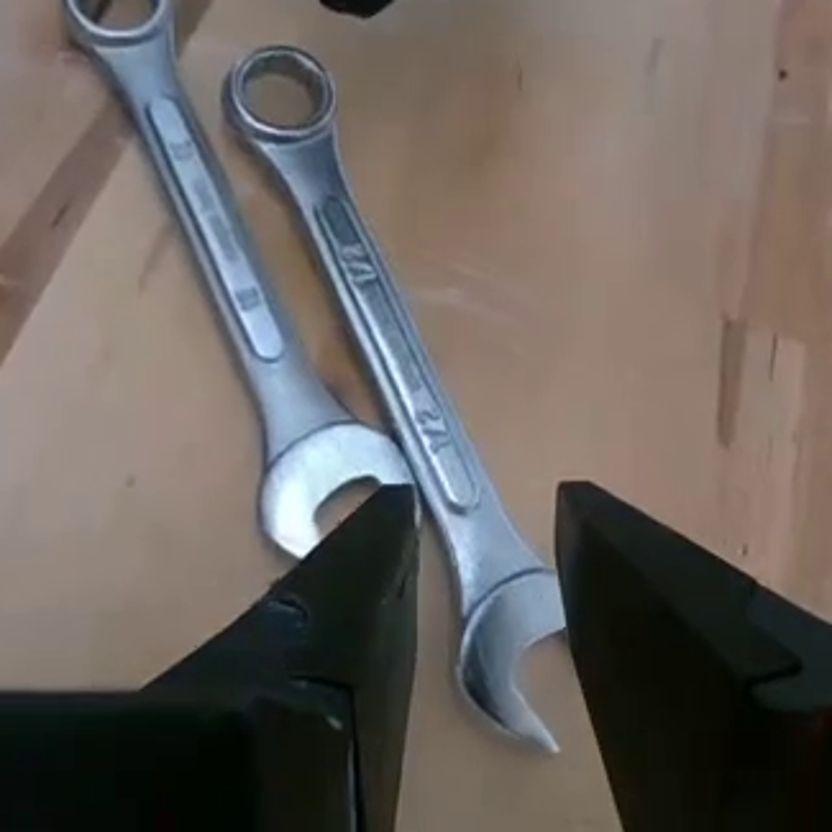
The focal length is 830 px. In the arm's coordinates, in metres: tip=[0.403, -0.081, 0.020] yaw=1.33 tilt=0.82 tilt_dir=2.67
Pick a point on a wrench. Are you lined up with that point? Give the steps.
Wrench: at (331, 451)
Going straight down, the gripper lands at: (440, 561)
Error right in the picture ≈ -0.018 m
Error up in the picture ≈ 0.017 m
Picture right, in the arm's axes = (cos(yaw), sin(yaw)) = (cos(1.33), sin(1.33)) = (0.238, 0.971)
Picture up, in the arm's axes = (-sin(yaw), cos(yaw)) = (-0.971, 0.238)
Move = error right · picture right + error up · picture up = -0.018 · (0.238, 0.971) + 0.017 · (-0.971, 0.238) = (-0.021, -0.013) m
Goal = tip + move = (0.403, -0.081) + (-0.021, -0.013) = (0.382, -0.094) m
Length of the move = √((-0.021)² + (-0.013)²) = 0.025 m
Lined up (within 0.02 m)? 0.025 ≥ 0.02, so no
